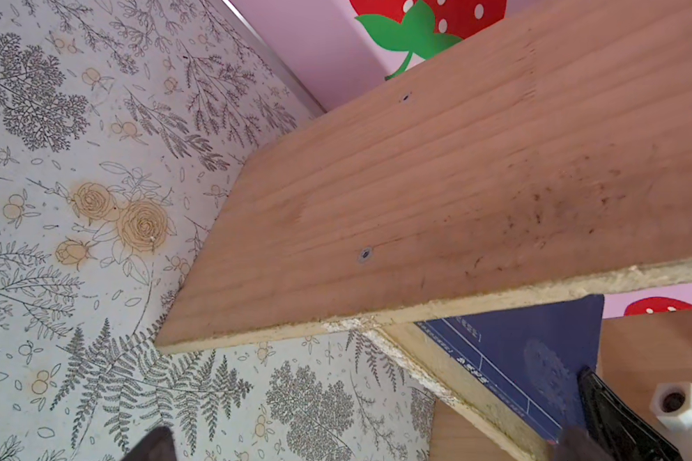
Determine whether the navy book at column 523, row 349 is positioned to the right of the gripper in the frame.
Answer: Yes.
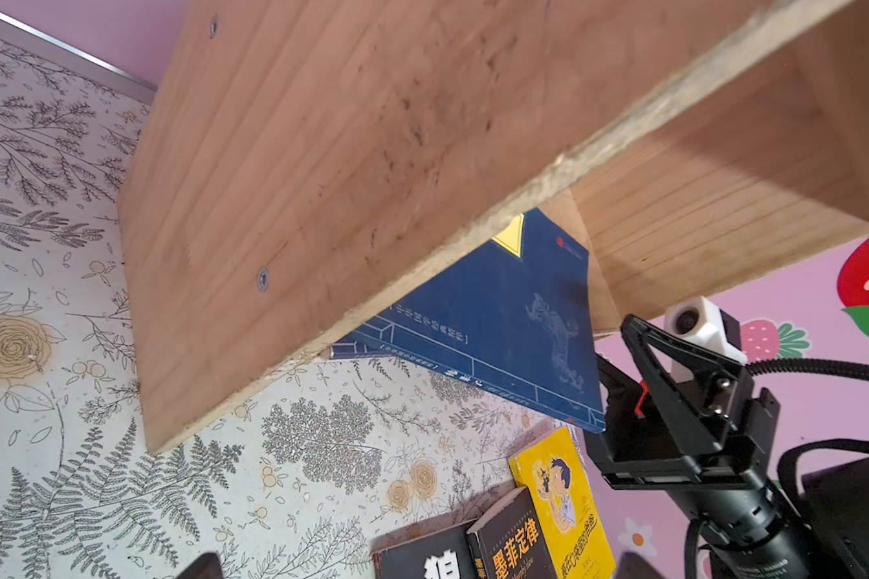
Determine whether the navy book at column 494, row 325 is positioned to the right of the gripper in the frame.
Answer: Yes.
